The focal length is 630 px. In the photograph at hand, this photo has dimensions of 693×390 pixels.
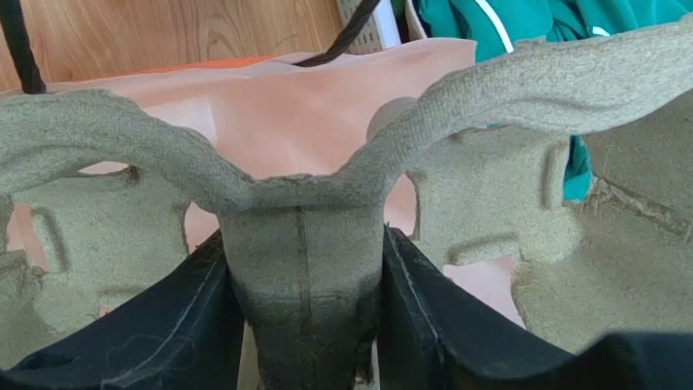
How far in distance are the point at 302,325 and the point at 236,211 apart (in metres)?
0.023

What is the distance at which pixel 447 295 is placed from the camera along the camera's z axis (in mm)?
99

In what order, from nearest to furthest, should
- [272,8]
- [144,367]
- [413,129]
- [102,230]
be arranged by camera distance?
1. [144,367]
2. [413,129]
3. [102,230]
4. [272,8]

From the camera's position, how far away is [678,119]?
5.33 inches

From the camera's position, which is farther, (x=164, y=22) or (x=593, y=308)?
(x=164, y=22)

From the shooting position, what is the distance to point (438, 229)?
152 mm

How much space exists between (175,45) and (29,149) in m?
0.340

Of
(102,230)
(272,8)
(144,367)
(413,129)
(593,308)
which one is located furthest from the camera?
(272,8)

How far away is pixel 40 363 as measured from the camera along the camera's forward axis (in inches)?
2.85

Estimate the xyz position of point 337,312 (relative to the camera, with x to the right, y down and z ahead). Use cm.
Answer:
(-0.2, 2.0, 11.0)

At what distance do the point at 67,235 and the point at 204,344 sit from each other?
0.191 ft

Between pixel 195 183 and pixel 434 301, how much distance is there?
0.042m

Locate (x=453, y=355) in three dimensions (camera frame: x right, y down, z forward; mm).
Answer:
(12, 18, 73)

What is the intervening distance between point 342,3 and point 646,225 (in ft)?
1.130

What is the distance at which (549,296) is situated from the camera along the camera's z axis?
16.6cm

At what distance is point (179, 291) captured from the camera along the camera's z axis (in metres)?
0.099

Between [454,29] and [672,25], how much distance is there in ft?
0.945

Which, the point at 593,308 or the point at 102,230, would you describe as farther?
the point at 593,308

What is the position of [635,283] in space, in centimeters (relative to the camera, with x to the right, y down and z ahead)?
(6.9, 2.1, 15.7)

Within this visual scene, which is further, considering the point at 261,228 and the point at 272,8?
the point at 272,8

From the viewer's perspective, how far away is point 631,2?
37.7cm

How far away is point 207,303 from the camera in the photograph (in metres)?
0.098

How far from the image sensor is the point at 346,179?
0.338 feet
